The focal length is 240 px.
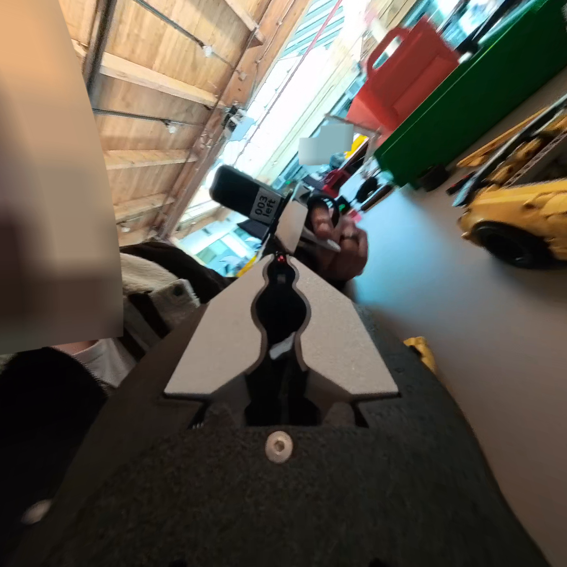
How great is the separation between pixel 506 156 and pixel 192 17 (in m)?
4.54

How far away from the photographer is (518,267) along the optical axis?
184 mm

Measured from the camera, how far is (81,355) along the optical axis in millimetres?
277

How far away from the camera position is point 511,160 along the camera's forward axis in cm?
19.7

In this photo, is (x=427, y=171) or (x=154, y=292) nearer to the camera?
(x=154, y=292)

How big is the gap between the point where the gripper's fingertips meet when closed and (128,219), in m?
5.82

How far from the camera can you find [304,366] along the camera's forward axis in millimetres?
71

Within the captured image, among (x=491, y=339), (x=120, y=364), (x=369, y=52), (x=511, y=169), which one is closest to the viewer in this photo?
(x=491, y=339)

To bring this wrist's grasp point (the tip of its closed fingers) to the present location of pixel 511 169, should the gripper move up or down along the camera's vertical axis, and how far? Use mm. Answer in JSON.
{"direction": "up", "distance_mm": 78}

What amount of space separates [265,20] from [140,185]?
3510 mm

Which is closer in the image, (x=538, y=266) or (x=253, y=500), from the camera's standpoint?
(x=253, y=500)

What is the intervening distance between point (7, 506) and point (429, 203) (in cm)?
57.4

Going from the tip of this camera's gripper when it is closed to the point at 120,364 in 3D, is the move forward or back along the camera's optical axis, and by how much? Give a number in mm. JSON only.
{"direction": "forward", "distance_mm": 151}

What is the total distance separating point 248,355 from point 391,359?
0.04 m

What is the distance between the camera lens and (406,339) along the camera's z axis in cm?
22.1

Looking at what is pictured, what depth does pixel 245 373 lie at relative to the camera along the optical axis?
69 millimetres

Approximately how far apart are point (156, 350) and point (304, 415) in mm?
186

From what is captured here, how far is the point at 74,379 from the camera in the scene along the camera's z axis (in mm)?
249

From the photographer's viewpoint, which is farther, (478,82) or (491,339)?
(478,82)

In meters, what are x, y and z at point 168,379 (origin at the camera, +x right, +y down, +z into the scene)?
(-0.033, 0.027, 0.068)

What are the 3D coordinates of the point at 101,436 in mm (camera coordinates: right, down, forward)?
(-42, 35, 55)

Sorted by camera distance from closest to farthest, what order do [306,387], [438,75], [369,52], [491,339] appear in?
[306,387]
[491,339]
[438,75]
[369,52]

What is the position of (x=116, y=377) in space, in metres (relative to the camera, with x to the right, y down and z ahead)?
(-0.206, 0.116, 0.294)

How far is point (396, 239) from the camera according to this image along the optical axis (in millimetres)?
394

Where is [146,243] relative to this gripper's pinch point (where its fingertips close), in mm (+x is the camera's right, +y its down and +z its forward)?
(-241, -55, 266)

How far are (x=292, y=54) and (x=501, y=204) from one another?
245.29 inches

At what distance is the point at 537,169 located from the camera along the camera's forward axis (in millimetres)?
178
